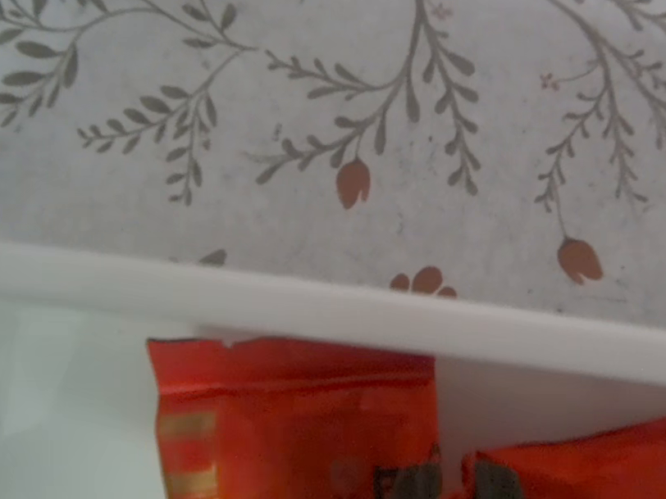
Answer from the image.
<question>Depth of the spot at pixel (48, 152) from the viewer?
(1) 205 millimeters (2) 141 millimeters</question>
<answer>(2)</answer>
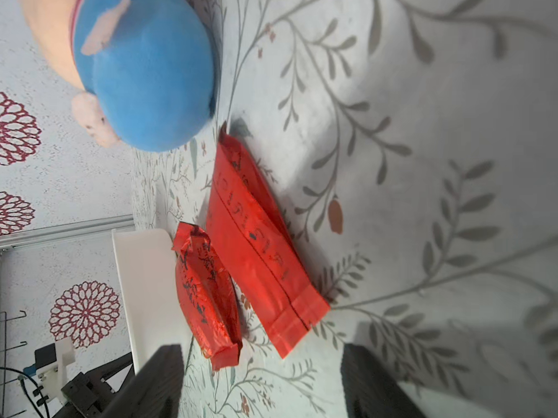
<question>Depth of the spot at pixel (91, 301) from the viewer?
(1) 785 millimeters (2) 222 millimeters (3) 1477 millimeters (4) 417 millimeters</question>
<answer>(1)</answer>
